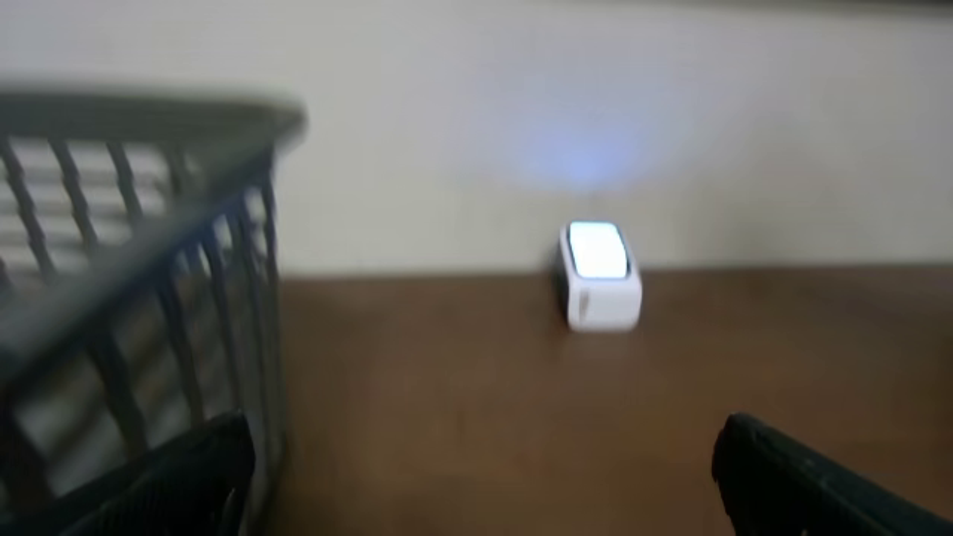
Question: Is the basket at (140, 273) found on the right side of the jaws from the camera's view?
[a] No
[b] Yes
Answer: [a]

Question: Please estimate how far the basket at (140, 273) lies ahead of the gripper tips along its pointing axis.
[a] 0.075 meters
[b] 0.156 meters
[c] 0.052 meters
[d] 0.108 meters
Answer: [c]

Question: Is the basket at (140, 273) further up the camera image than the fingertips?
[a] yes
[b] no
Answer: [a]

